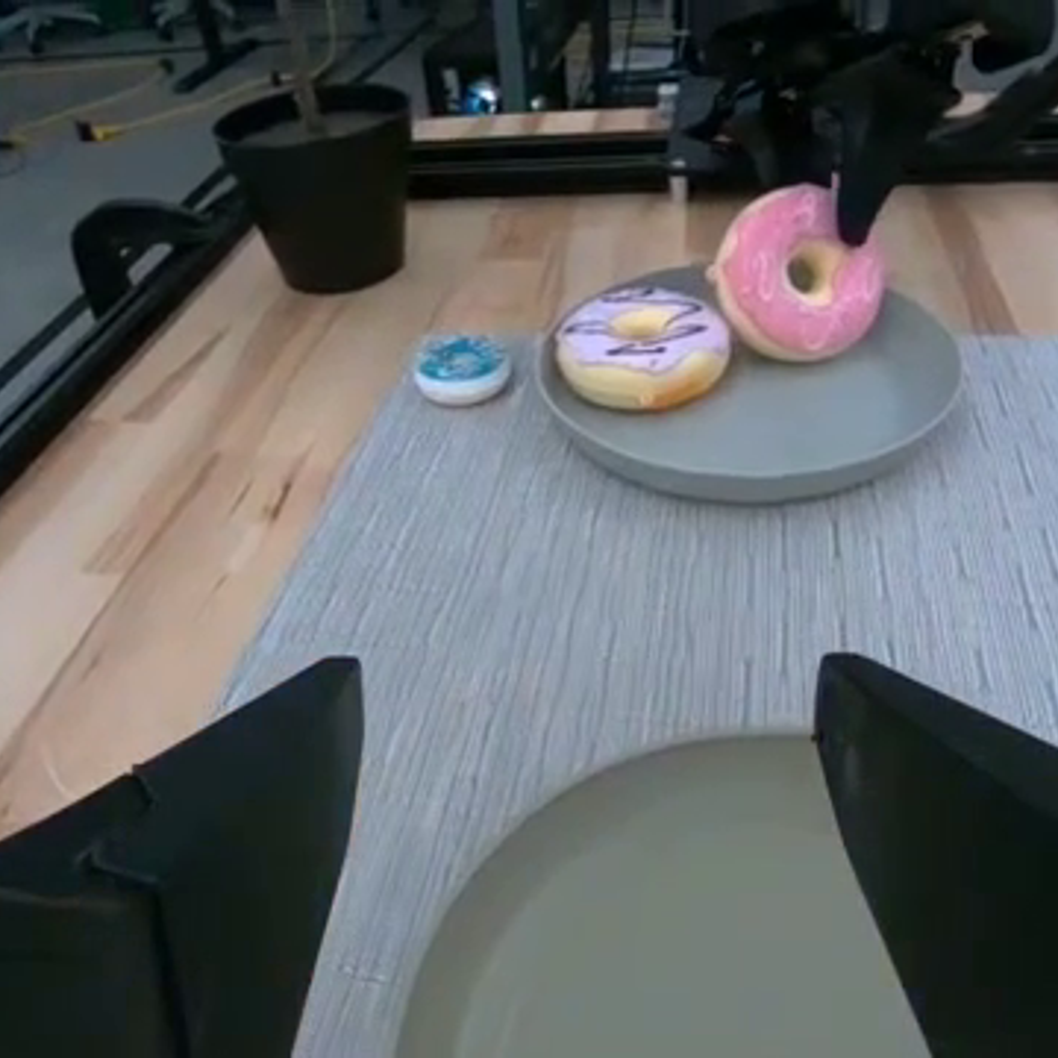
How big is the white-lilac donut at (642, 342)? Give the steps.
True size: about 8.1 cm
Edge pixels: (556, 348), (730, 348)
Size in pixels = 730 - 556 = 174 px
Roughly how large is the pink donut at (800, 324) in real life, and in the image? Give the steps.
True size: about 8.0 cm
Edge pixels: (741, 216), (852, 341)
Size in pixels = sqrt((852 - 741)^2 + (341 - 216)^2) = 167 px
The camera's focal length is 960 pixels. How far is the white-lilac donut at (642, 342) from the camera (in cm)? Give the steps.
Depth = focal length * true size / size in pixels = 960 * 8.1 / 174 = 44.7 cm
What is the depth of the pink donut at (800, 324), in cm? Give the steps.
Depth = focal length * true size / size in pixels = 960 * 8.0 / 167 = 46.0 cm
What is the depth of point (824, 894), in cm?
26.2
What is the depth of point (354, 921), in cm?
27.7
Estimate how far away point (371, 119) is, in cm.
58.9
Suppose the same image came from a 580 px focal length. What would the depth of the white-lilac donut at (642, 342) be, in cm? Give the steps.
Depth = focal length * true size / size in pixels = 580 * 8.1 / 174 = 27.0 cm
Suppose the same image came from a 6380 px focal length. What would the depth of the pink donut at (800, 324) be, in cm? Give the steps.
Depth = focal length * true size / size in pixels = 6380 * 8.0 / 167 = 305.6 cm
